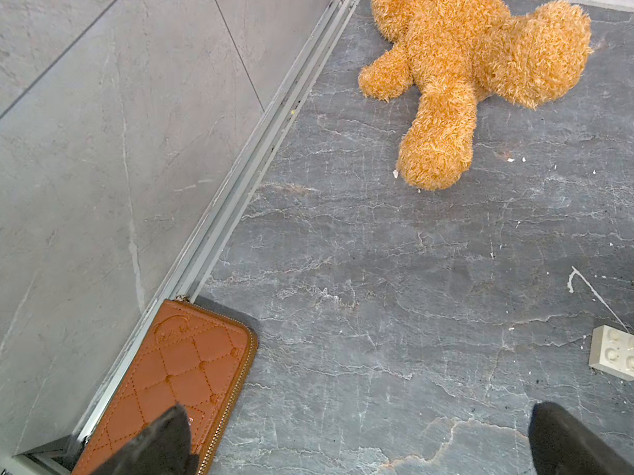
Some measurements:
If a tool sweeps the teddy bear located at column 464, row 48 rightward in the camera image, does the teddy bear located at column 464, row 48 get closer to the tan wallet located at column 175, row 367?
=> no
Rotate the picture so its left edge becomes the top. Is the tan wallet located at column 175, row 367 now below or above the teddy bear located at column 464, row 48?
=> above
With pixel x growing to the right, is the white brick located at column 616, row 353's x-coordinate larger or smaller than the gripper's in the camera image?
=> larger
